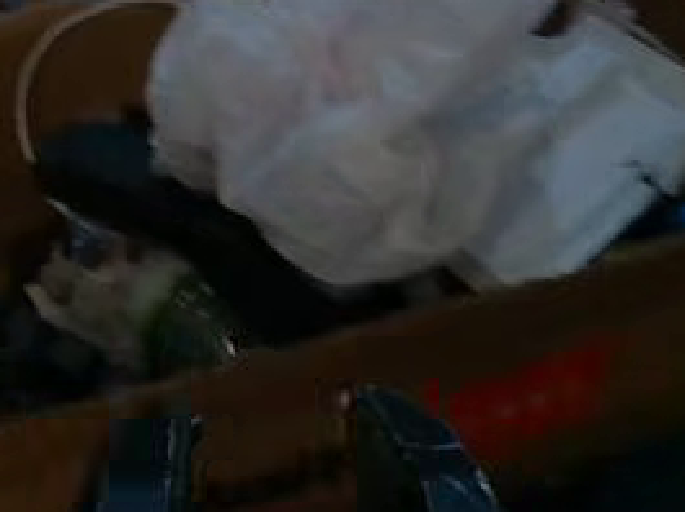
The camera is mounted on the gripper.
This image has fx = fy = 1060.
Estimate how far from the lens pixel (99,259) is. In mm, please. No need to be exact. Reply in plain English. -> Estimated at 541 mm.
Tell me how much more distant pixel (1,262) is than pixel (94,187). In mm, please. No need to be exact. Reply in plain English. -> Depth difference is 178 mm.
depth of pixel (611,27)
In mm, please. No need to be exact. Reply in plain English. -> 606 mm.
From the viewpoint of this shot, is pixel (295,448) under 350 mm away? Yes or no? -> No.
If I'm looking through this camera, how far away is pixel (515,288), in mm? No need to be exact. Reply in plain English. -> Roughly 455 mm from the viewpoint.
Depth to pixel (84,365), please. In mm, please. No need to be exact. Reply in plain English. -> It's roughly 475 mm from the lens.
How far is it from pixel (84,365) over to pixel (611,27), in mm? No need to be exact. Reply in plain English. -> I get 341 mm.
